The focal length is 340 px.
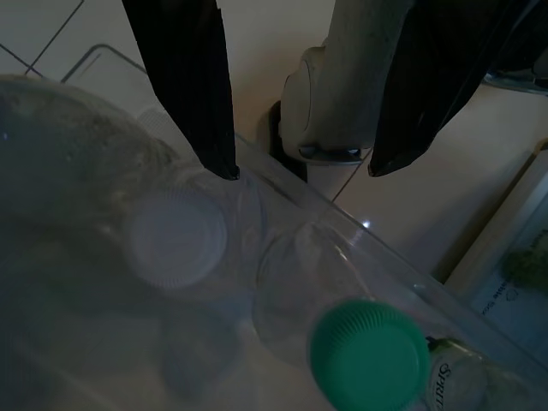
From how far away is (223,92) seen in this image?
86 mm

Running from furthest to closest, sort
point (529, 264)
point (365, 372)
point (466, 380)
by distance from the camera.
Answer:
point (529, 264), point (466, 380), point (365, 372)

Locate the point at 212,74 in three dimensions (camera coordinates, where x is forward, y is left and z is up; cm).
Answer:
(7.7, 1.4, 3.1)

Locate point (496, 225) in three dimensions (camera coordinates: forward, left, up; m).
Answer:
(0.622, -0.411, -0.026)

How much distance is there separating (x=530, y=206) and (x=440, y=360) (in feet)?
1.668

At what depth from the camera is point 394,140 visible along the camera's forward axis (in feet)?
0.318

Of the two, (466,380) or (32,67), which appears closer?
(466,380)

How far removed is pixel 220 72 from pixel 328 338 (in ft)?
0.246

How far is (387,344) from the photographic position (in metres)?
0.090

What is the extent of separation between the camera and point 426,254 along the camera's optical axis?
0.653 metres

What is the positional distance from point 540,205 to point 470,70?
26.20 inches

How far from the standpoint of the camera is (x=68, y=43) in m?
0.588

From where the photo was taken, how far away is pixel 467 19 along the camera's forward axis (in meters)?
0.066

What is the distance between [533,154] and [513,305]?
1.073ft

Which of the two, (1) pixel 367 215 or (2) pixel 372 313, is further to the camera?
(1) pixel 367 215

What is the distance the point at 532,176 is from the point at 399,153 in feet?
2.275

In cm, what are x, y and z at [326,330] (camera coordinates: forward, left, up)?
(9.4, -1.5, -3.3)

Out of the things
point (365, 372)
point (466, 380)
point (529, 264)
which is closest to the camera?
point (365, 372)

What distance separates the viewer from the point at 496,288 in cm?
55.0

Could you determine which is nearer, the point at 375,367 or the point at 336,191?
the point at 375,367

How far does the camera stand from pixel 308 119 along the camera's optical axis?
331 millimetres

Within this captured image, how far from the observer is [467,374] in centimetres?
21.3
